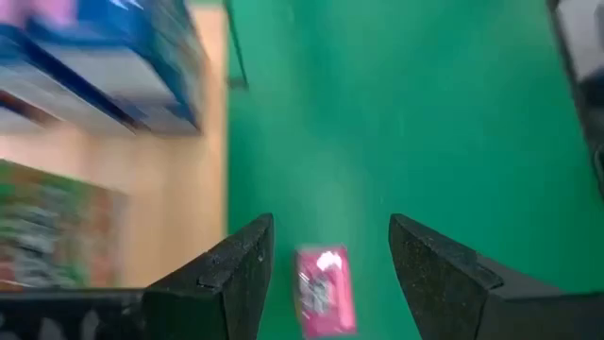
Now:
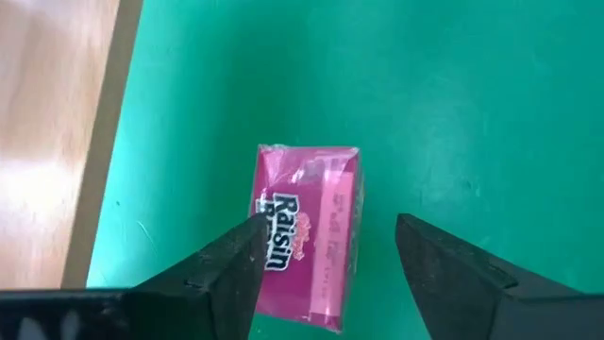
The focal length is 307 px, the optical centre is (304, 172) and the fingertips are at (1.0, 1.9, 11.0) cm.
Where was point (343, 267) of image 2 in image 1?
[352, 305]
